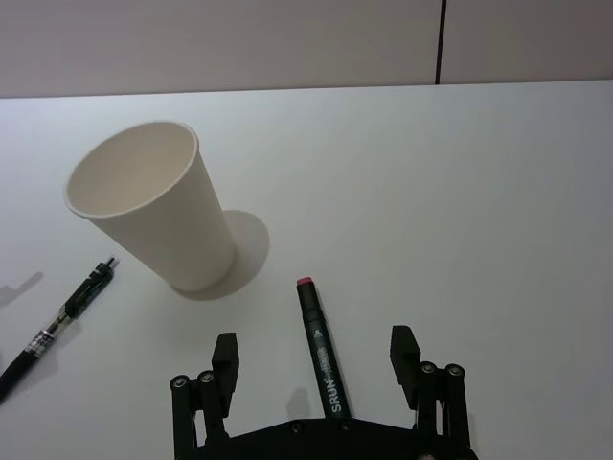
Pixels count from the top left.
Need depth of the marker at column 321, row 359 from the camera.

That's 247 mm.

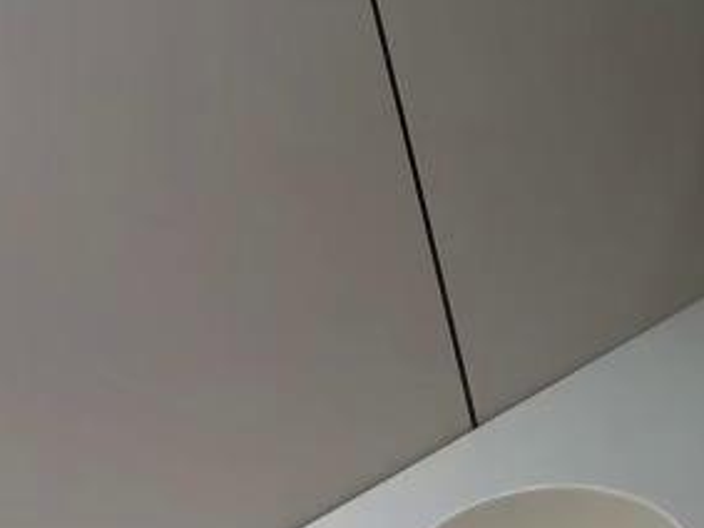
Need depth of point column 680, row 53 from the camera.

That's 694 mm.

